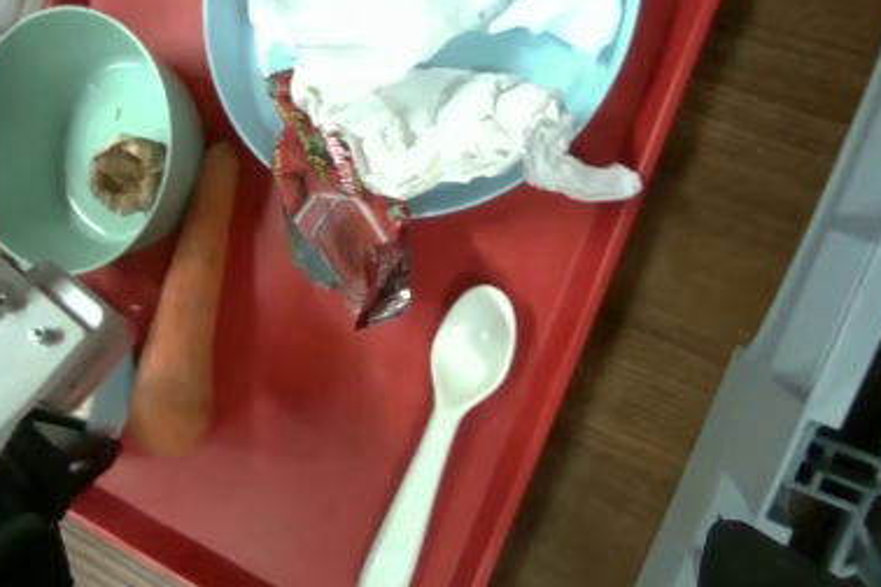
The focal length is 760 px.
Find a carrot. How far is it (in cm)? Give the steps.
Position in the image: (175, 369)
Edge pixels: (164, 456), (208, 149)
Apparent size = √((208 - 164)² + (456 - 149)²) = 310 px
Physical size ≈ 14.1 cm
Distance from the camera = focal length × physical size / apparent size = 760 × 14.1 / 310 = 34.6 cm
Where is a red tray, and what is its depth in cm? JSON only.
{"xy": [252, 515], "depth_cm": 36.7}
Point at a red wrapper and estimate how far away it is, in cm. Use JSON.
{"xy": [346, 222], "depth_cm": 30.6}
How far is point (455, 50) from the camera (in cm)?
31.2
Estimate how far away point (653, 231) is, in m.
0.30
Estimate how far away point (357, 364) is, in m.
0.34
